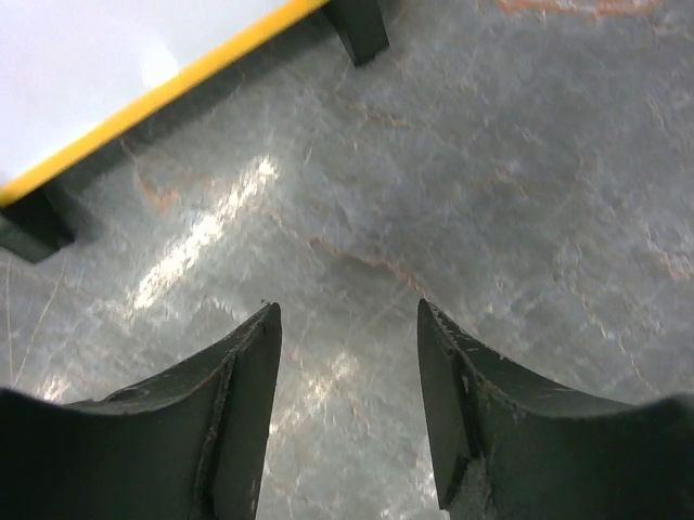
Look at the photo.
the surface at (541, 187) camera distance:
17.7 centimeters
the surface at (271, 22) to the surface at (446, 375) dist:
12.3 centimeters
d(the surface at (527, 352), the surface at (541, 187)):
7.3 centimeters
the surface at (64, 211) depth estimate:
18.3 centimeters
